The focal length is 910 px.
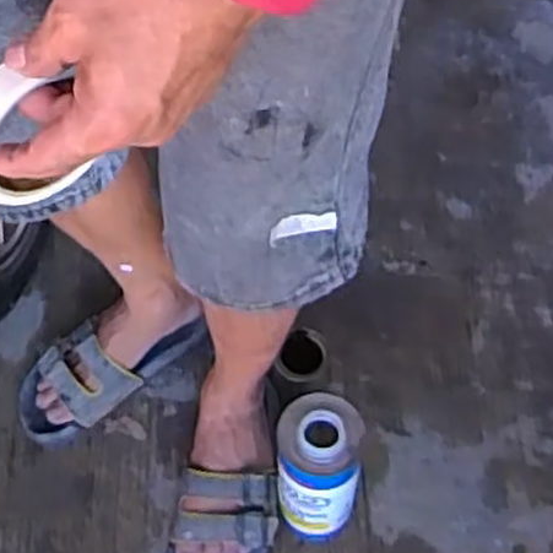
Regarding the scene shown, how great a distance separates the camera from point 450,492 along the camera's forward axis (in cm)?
104.6

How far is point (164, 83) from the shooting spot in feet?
1.327

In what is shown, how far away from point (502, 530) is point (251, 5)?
785mm

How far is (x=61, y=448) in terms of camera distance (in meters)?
1.068

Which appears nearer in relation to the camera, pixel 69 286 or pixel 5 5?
pixel 5 5

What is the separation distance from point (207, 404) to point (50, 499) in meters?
0.230

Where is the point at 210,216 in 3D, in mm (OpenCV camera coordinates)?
(-45, -41, 614)

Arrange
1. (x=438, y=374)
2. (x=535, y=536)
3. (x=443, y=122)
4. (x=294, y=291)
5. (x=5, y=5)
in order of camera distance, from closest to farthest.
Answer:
(x=5, y=5) → (x=294, y=291) → (x=535, y=536) → (x=438, y=374) → (x=443, y=122)

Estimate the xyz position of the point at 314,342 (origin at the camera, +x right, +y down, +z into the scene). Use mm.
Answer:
(44, 77, 1056)

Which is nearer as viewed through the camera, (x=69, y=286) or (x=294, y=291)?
(x=294, y=291)

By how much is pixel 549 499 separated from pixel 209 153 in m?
0.668

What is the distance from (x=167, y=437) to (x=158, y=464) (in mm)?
35

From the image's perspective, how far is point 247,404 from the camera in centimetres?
98.6

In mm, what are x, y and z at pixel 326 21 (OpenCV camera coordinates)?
(27, -139, 498)

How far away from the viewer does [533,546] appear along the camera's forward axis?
1010 mm

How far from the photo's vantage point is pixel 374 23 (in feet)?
1.746

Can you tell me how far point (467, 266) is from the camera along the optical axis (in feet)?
3.934

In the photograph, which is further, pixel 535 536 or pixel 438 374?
pixel 438 374

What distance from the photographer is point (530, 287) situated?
46.65 inches

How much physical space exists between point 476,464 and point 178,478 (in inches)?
13.62

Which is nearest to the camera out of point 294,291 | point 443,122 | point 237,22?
point 237,22

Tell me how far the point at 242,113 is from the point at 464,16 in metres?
0.940

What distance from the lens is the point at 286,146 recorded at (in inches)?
22.48
